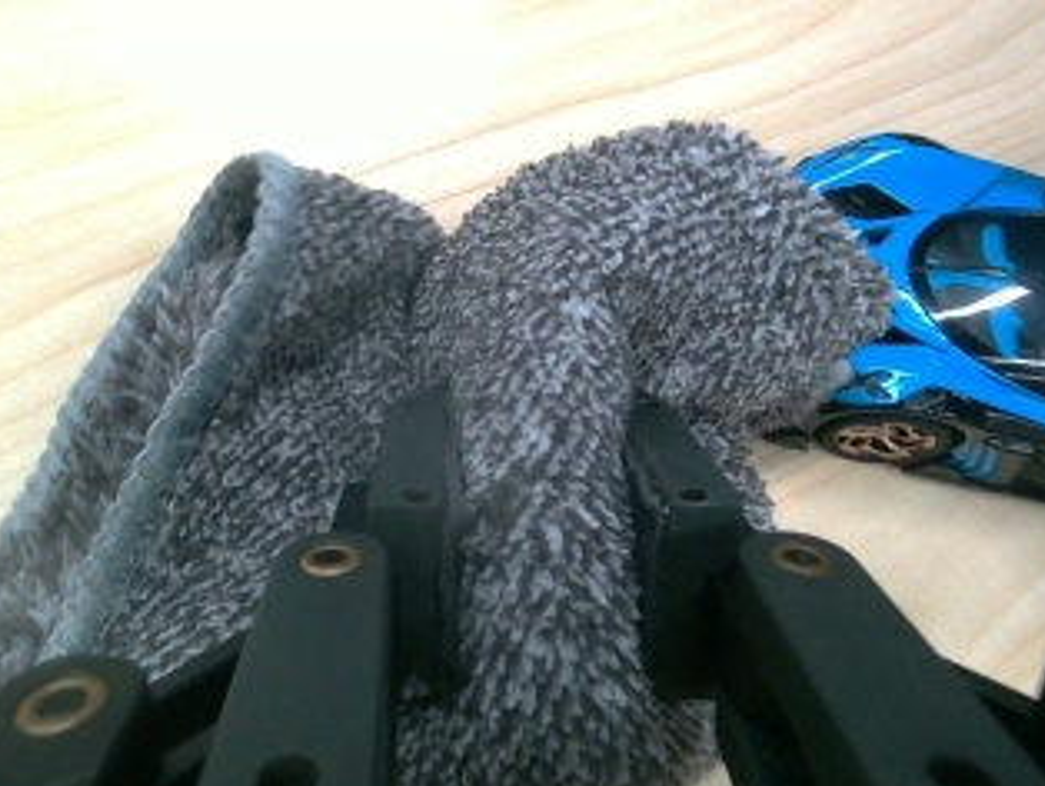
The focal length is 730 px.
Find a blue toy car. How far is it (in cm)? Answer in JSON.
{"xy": [1003, 394], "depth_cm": 12.8}
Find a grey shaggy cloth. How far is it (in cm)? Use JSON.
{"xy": [653, 271], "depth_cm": 8.3}
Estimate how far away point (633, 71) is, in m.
0.182
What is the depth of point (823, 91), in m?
0.186
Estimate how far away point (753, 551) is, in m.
0.065
